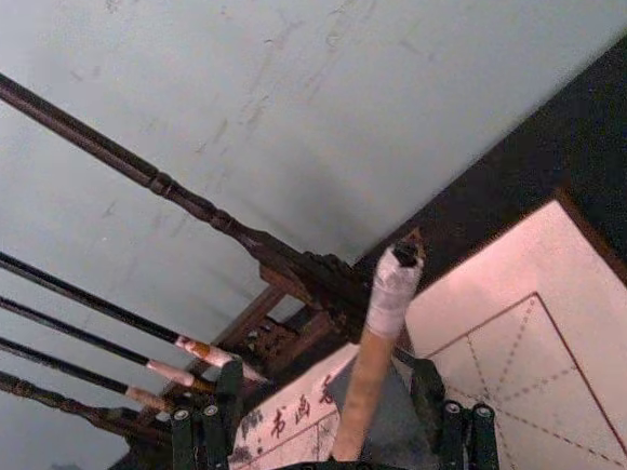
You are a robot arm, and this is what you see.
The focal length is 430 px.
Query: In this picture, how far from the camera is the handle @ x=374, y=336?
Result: About 161 millimetres from the camera.
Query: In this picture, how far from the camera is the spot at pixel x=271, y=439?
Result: About 390 millimetres from the camera.
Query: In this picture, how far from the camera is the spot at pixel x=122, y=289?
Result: About 461 millimetres from the camera.
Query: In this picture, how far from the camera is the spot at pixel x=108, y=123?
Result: About 339 millimetres from the camera.
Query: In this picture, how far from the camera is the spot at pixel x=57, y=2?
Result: About 283 millimetres from the camera.
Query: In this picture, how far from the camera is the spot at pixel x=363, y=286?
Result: About 324 millimetres from the camera.
